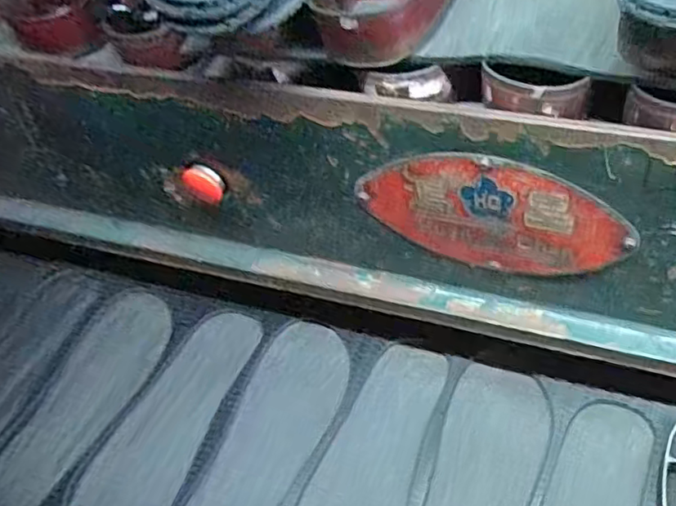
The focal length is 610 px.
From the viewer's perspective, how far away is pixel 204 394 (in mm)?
706

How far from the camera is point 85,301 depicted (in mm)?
853

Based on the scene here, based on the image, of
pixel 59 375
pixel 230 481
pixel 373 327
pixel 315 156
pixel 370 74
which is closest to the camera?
pixel 370 74

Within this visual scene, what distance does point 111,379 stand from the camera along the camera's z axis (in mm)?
761

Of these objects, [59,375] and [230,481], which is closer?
[230,481]

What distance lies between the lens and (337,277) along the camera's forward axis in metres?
0.660

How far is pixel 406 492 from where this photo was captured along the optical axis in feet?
1.880

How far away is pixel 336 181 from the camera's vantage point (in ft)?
1.828

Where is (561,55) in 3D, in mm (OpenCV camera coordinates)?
(155, -137, 407)

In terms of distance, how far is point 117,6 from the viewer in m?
0.596

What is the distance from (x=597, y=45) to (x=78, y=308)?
0.692 meters

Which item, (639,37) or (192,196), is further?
(192,196)

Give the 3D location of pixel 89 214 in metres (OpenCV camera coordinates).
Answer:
(-0.266, -0.039, 0.773)

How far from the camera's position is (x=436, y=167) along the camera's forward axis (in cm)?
48.2

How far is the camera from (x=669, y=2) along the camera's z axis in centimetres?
31.3

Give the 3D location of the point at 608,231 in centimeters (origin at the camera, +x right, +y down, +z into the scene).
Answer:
(21.1, -1.8, 44.4)

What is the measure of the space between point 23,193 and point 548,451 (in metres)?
0.654

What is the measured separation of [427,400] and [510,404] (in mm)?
88

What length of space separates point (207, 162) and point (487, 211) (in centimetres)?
27.4

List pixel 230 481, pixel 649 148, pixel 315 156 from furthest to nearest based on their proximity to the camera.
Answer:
pixel 230 481 > pixel 315 156 > pixel 649 148

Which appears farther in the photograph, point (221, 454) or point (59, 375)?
point (59, 375)

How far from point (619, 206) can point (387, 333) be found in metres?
0.331

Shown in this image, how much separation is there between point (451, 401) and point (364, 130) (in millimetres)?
301
